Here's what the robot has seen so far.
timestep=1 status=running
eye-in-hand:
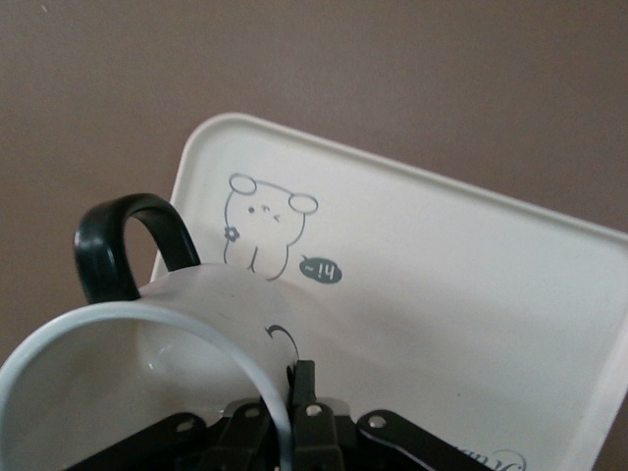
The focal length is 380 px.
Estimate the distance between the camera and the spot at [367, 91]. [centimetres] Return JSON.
{"result_cm": 23}

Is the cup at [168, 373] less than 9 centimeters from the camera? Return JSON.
{"result": false}

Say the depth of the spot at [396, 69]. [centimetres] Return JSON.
{"result_cm": 23}

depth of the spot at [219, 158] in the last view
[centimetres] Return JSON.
{"result_cm": 24}

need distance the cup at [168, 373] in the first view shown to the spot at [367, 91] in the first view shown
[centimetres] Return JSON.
{"result_cm": 20}

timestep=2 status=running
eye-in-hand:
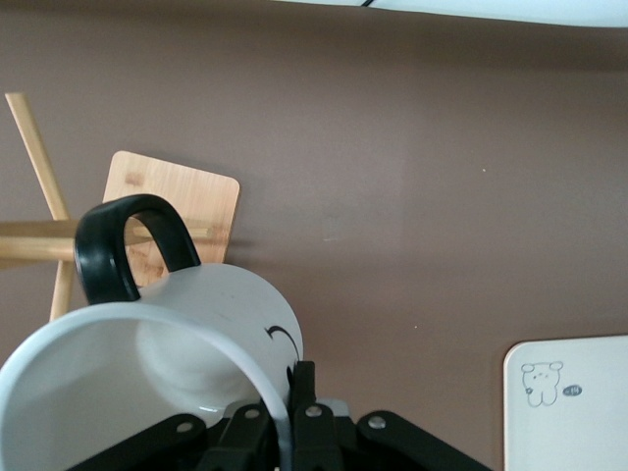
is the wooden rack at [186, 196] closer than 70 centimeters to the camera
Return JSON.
{"result": true}

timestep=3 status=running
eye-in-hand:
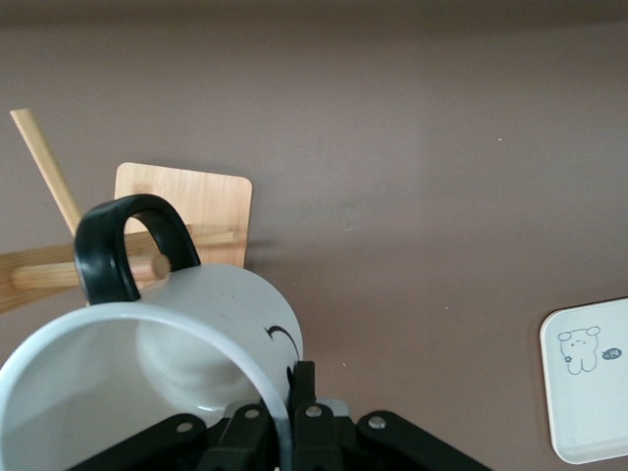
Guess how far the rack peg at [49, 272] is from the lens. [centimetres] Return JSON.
{"result_cm": 17}

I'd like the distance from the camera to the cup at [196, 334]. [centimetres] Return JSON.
{"result_cm": 12}

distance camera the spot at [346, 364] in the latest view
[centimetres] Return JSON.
{"result_cm": 50}

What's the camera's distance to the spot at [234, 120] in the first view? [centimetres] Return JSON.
{"result_cm": 24}

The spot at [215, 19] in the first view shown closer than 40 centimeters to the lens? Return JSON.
{"result": true}

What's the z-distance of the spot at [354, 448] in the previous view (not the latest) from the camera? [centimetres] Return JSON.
{"result_cm": 11}

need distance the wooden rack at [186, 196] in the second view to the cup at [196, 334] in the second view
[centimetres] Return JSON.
{"result_cm": 39}

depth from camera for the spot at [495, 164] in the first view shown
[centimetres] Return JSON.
{"result_cm": 23}

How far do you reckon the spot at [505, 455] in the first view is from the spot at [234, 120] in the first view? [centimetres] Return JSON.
{"result_cm": 28}

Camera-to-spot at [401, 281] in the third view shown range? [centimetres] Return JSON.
{"result_cm": 49}

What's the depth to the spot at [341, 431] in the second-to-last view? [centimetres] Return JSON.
{"result_cm": 11}

